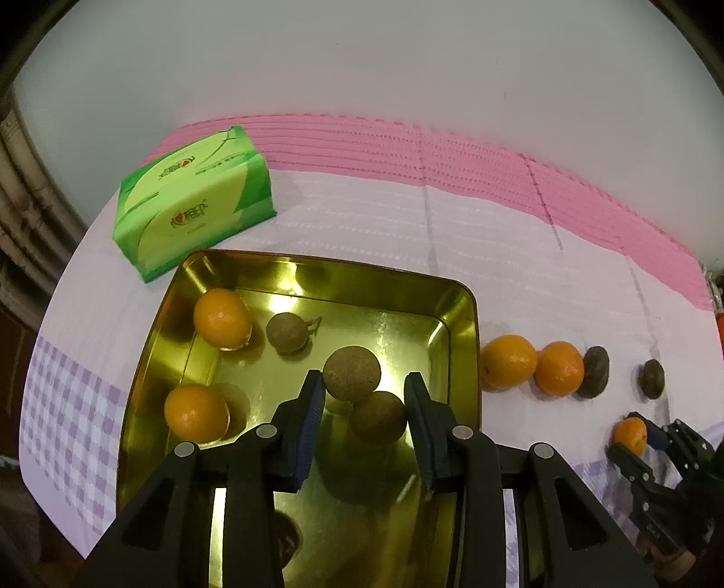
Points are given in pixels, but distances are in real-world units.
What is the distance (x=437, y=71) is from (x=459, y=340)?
32.7 centimetres

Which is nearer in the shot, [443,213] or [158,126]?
[443,213]

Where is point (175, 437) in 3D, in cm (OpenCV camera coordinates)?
(-11.9, 8.3, 13.3)

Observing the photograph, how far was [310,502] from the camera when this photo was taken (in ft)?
0.427

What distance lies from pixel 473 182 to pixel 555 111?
19.4 cm

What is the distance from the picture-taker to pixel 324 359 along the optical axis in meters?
0.170

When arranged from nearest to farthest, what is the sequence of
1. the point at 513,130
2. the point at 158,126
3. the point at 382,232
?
the point at 382,232 < the point at 513,130 < the point at 158,126

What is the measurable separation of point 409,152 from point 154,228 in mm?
272

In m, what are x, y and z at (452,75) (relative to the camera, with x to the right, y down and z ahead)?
(0.111, -0.289, 0.245)

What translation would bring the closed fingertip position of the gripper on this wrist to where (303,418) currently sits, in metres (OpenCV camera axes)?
(-0.019, 0.000, -0.049)

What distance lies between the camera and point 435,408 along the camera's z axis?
8.9 cm

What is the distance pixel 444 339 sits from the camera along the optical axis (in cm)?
17.9

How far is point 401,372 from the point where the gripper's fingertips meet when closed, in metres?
0.047

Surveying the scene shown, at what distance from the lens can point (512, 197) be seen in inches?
10.36

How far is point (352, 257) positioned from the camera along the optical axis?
0.209 m

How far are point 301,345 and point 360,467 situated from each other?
0.081 m

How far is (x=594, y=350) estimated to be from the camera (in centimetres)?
15.6

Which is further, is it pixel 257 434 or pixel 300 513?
pixel 300 513

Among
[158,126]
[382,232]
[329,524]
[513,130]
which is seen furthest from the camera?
[158,126]

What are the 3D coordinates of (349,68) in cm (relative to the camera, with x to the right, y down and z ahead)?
(-1.8, -30.3, 25.9)

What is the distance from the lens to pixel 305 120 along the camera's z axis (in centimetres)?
31.1

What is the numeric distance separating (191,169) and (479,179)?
0.287 meters

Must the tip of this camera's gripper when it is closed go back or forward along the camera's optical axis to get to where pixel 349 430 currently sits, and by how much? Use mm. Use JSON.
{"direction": "forward", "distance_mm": 22}

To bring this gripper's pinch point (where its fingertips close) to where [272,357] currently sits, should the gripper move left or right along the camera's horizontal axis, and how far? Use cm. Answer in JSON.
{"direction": "left", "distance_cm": 5.7}

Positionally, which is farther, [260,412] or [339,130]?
[339,130]

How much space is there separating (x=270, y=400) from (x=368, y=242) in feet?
0.452

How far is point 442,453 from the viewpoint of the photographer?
0.223 feet
